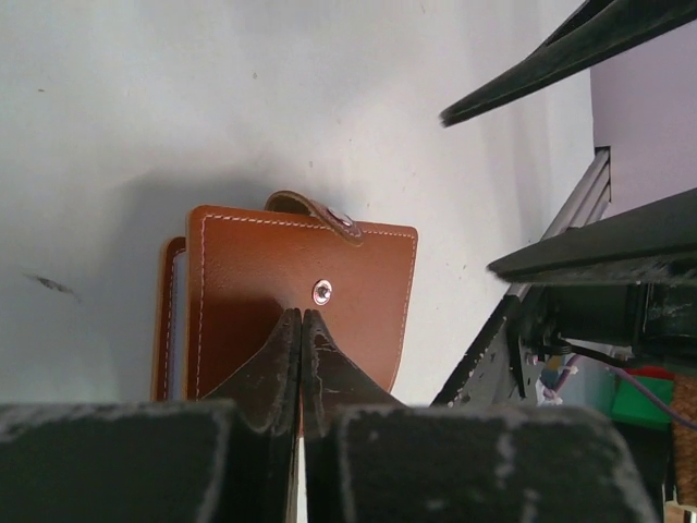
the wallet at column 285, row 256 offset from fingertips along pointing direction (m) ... 0.013
